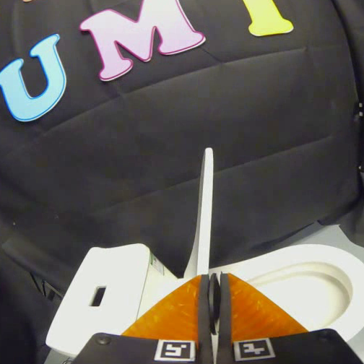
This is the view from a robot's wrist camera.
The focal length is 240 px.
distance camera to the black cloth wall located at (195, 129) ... 71.8 centimeters
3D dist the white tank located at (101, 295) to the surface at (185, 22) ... 85.3 centimeters
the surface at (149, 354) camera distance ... 5.7 centimeters
